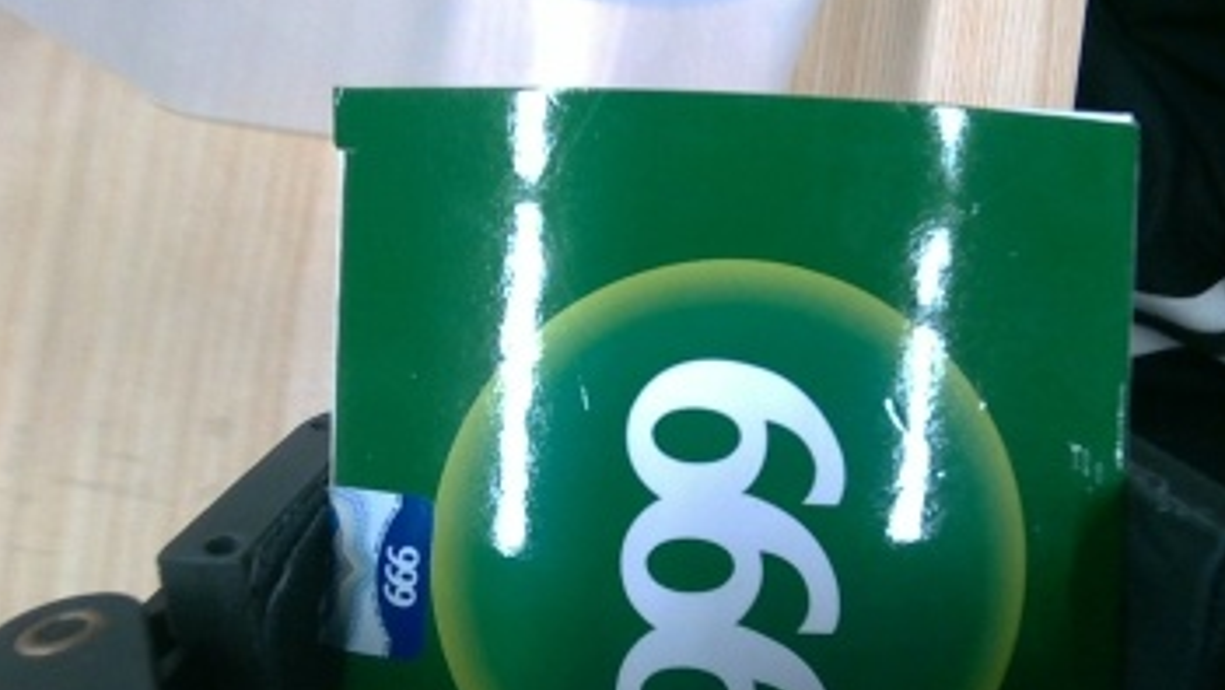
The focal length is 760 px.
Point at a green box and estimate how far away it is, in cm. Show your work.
Location: (736, 316)
Opposite edges: (339, 449), (1123, 461)
Size in the image = √((1123 − 339)² + (461 − 449)²) = 784 px
Actual size ≈ 7.6 cm
Distance from the camera = focal length × actual size ÷ size in the image = 760 × 7.6 ÷ 784 = 7.4 cm
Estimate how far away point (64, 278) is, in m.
0.197
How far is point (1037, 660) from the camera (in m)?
0.073
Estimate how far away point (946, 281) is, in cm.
7.1
